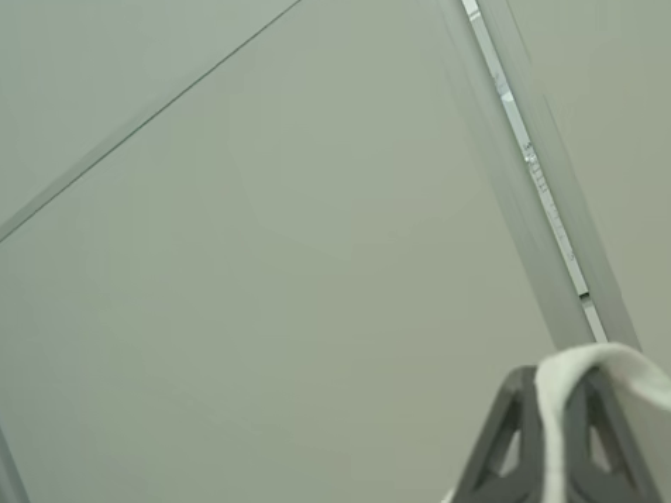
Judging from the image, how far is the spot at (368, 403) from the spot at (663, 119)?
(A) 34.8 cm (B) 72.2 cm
(A)
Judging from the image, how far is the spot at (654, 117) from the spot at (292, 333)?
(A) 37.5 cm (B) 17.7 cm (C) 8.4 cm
(A)
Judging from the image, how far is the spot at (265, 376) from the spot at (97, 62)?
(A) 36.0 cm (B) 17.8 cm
(A)
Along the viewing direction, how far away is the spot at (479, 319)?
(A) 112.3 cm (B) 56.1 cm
(B)
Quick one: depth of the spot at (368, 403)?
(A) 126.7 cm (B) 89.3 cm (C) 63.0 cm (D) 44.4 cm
(C)
